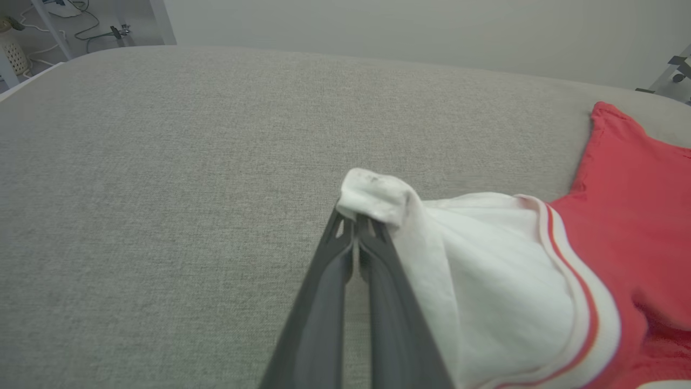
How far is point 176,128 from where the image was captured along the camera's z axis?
220mm

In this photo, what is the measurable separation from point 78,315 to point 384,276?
165mm

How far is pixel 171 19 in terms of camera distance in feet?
1.781

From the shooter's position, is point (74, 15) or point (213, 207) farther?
point (74, 15)

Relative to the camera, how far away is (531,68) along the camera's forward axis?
60.6 cm

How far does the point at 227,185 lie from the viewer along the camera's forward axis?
0.607 feet

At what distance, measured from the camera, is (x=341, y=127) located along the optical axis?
23.8 cm

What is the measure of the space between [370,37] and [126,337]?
607 millimetres

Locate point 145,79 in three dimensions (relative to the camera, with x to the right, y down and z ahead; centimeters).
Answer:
(-21.3, -11.1, 27.2)

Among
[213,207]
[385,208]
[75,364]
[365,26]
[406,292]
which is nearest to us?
[406,292]

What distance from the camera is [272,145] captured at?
21.5 centimetres

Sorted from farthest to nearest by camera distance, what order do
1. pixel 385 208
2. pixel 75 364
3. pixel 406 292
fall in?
pixel 75 364
pixel 385 208
pixel 406 292

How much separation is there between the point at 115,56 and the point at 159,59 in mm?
65

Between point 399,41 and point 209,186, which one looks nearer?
point 209,186

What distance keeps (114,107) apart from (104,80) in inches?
2.73

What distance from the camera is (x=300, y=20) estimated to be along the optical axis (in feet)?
1.768

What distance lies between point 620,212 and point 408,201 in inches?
9.09

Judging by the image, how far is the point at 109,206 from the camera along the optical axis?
0.167 metres

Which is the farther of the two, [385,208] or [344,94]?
[344,94]

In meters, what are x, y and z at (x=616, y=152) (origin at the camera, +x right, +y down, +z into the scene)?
(0.278, -0.033, 0.260)

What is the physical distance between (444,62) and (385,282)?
64.8cm

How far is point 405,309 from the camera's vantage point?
0.204ft

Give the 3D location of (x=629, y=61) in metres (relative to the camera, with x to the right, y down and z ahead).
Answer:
(0.674, -0.291, 0.589)
